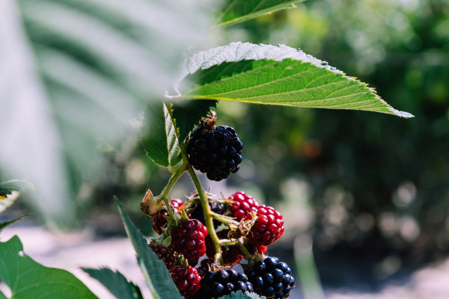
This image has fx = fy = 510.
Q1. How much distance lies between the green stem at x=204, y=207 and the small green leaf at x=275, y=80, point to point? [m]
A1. 0.070

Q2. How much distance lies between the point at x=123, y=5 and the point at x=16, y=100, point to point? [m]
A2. 0.028

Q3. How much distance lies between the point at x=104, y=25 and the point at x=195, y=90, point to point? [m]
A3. 0.071

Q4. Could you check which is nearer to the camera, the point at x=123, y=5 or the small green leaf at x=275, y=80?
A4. point at x=123, y=5

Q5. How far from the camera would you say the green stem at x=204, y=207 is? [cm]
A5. 21.4

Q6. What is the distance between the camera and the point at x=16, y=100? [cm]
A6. 9.6

